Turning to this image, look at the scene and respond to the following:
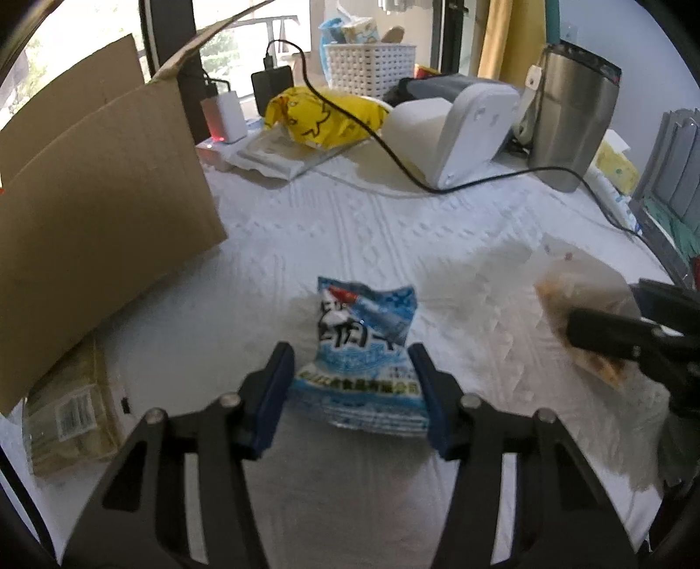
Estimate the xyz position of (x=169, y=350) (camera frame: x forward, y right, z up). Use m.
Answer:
(0.130, -0.106, -0.040)

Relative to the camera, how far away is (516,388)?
11.1cm

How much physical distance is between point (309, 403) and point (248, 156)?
0.778ft

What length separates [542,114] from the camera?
0.182 meters

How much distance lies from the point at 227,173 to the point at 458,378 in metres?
0.278

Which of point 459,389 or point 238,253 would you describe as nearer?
point 459,389

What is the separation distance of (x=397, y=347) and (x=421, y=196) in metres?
0.144

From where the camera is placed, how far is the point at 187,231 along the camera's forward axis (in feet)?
0.447

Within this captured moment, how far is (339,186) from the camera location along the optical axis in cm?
21.7

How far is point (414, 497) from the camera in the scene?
85 millimetres

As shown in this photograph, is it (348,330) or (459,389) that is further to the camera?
(348,330)

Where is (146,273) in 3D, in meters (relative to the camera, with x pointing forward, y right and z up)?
(0.126, -0.119, 0.006)

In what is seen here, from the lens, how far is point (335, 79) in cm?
29.3

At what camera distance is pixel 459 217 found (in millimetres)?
188

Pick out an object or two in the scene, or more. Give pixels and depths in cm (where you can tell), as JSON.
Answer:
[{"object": "steel tumbler", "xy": [573, 114]}, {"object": "yellow bag", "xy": [323, 114], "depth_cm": 18.1}, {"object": "white tablecloth", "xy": [359, 236], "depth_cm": 17.9}, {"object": "white appliance", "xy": [455, 131], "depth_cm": 14.6}, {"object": "white basket", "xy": [372, 65], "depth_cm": 24.4}, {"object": "black cable", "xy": [395, 159]}]

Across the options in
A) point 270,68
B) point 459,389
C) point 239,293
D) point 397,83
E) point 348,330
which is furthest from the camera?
point 397,83

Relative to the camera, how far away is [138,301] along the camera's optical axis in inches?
5.90

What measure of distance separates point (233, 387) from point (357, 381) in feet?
0.227
